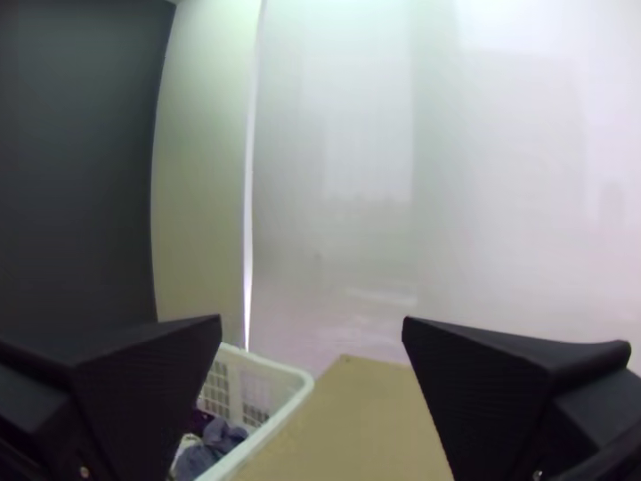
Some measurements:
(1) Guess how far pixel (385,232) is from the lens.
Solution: ~71.5 cm
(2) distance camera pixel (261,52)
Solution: ~82.8 cm
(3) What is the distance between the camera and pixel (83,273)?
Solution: ~88.1 cm
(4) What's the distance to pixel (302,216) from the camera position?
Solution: ~81.4 cm
